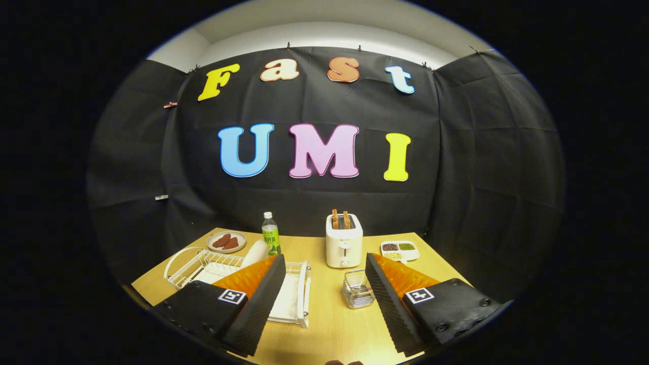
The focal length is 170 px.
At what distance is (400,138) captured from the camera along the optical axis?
32.83 inches

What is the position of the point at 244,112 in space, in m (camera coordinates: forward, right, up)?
(0.713, -0.453, 0.468)

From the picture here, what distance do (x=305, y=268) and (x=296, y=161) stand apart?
56.8 centimetres

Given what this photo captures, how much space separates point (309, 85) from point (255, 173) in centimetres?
62.0

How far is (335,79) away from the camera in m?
0.75

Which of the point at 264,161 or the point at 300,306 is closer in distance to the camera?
the point at 300,306

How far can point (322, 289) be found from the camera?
0.41 meters

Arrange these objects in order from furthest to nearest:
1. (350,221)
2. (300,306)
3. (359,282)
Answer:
(350,221)
(359,282)
(300,306)

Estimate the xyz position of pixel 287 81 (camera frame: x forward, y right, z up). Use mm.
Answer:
(715, -230, 689)

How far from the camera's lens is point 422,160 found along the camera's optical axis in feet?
2.85

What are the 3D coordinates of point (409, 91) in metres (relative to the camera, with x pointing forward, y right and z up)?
(0.801, 0.521, 0.728)

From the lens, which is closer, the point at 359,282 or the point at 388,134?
the point at 359,282

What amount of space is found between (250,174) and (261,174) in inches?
2.38

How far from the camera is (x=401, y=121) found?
2.697ft

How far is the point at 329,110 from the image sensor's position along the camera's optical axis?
2.525ft

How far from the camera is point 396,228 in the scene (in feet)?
2.99

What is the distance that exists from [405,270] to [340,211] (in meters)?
0.75

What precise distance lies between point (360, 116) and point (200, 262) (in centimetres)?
106.8

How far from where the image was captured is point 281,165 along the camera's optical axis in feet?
2.56

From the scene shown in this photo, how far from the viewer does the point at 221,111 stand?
0.69m

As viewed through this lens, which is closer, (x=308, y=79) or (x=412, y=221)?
(x=308, y=79)

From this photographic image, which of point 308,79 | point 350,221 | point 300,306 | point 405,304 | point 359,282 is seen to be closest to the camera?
point 405,304

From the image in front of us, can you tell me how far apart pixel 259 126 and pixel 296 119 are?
0.19m
